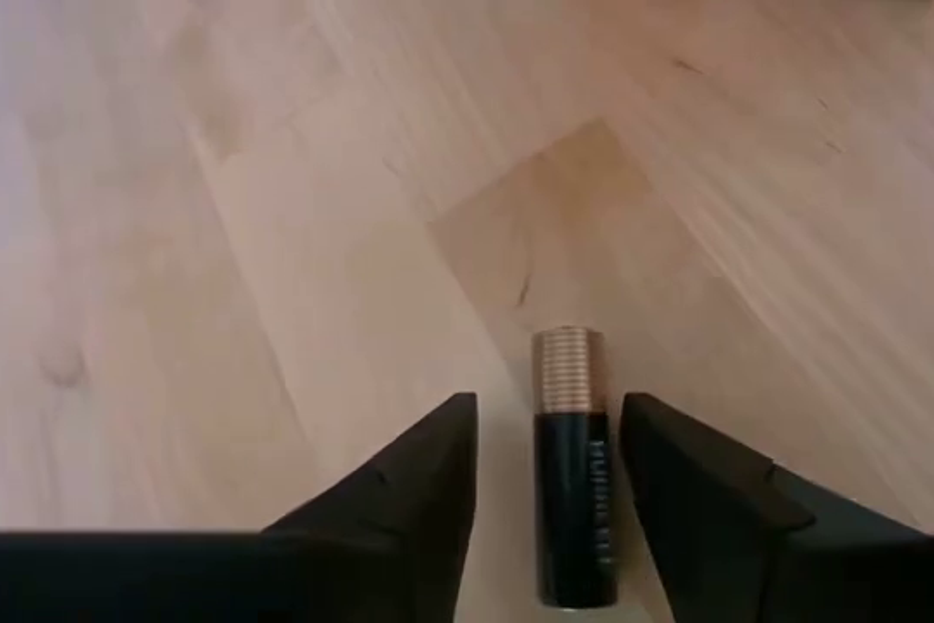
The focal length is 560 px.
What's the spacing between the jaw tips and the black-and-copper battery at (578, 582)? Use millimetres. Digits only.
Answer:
31
